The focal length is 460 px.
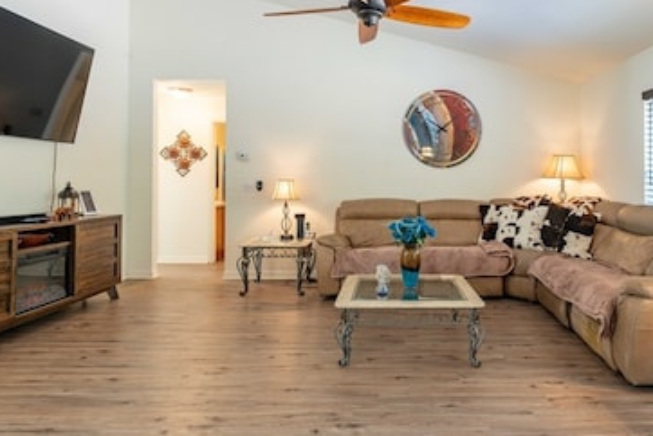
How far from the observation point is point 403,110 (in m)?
5.34

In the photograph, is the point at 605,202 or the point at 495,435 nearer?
the point at 495,435

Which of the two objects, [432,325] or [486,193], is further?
[486,193]

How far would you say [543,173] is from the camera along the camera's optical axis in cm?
527

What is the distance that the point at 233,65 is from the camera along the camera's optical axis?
5.52 metres

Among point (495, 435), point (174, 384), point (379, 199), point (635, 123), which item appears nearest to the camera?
point (495, 435)

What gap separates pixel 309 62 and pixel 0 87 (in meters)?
2.87

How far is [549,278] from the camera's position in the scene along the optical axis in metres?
3.63

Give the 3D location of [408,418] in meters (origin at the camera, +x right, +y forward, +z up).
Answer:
(0.41, 2.24, -0.94)

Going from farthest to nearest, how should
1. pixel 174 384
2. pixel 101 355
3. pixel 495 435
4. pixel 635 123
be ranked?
pixel 635 123, pixel 101 355, pixel 174 384, pixel 495 435

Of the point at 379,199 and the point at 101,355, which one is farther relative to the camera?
the point at 379,199

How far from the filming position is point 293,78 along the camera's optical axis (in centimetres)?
545

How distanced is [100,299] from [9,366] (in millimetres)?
1798

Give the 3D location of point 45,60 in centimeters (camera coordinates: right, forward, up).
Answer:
(-223, 409, 131)

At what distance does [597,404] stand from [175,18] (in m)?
5.59

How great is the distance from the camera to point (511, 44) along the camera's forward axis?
4.50m

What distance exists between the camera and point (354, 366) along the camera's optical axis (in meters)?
2.91

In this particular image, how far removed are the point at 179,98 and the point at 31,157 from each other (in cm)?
269

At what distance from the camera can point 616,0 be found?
118 inches

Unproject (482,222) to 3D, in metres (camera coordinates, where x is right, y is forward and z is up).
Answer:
(1.77, 5.01, -0.04)

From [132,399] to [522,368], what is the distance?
2.17 meters

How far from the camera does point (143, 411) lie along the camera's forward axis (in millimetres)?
2511

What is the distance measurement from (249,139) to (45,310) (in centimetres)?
259
